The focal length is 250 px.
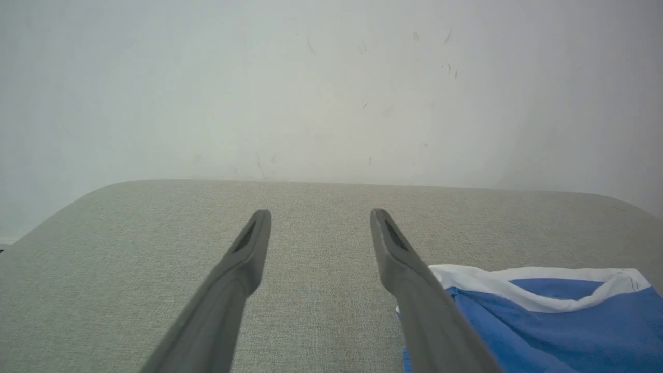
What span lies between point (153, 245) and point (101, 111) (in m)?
0.466

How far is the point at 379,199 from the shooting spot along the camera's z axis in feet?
1.385

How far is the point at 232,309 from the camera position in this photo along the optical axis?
2.74 inches

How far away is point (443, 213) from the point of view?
38.9 centimetres

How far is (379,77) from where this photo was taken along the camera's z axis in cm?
52.1

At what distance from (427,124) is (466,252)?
1.165ft

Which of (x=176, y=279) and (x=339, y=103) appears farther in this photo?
(x=339, y=103)

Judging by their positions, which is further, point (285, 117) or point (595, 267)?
point (285, 117)

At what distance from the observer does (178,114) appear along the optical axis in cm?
55.5

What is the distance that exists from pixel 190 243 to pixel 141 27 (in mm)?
460

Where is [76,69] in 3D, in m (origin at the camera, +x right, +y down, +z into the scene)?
(-0.535, -0.270, 0.501)

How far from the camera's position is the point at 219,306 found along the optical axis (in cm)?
6.4

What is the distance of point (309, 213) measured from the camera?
37.1 centimetres

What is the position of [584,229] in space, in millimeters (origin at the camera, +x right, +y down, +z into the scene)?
(386, 49, 371)

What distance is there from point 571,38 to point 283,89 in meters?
0.596

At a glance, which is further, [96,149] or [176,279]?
[96,149]

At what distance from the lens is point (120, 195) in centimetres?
41.8

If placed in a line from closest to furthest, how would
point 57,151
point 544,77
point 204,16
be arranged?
point 204,16 → point 544,77 → point 57,151

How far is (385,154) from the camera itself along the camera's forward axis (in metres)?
0.607

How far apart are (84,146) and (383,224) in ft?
2.635

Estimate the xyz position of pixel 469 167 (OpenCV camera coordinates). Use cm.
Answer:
(34.2, -7.6, 62.7)

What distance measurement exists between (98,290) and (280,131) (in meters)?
0.432

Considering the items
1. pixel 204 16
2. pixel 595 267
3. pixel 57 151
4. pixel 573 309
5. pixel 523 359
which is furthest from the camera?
pixel 57 151
